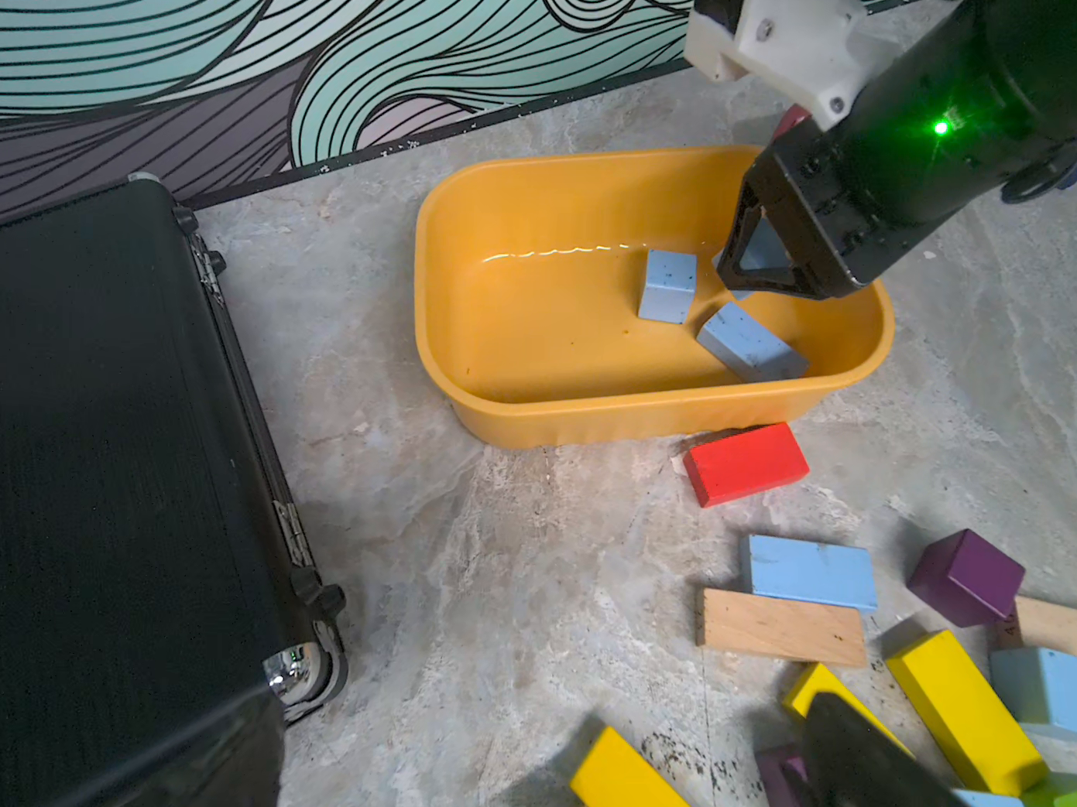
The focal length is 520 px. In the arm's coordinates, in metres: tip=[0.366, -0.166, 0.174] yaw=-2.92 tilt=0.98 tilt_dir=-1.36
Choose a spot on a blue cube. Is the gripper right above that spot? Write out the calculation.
Blue cube: pixel (666, 285)
Spot straight below the gripper: (542, 718)
Offset right in the image ≈ 0.076 m
Offset up in the image ≈ 0.214 m
Image right, in the arm's axes = (cos(yaw), sin(yaw)) = (cos(-2.92), sin(-2.92)) = (-0.976, -0.220)
Image up, in the arm's axes = (-sin(yaw), cos(yaw)) = (0.220, -0.976)
Move = offset right · image right + offset up · image up = 0.076 · (-0.976, -0.220) + 0.214 · (0.220, -0.976) = (-0.027, -0.226) m
New position = tip + move = (0.366, -0.166) + (-0.027, -0.226) = (0.339, -0.392) m
Distance to move = √((-0.027)² + (-0.226)²) = 0.228 m
Lined up (within 0.02 m)? 0.228 ≥ 0.02, so no
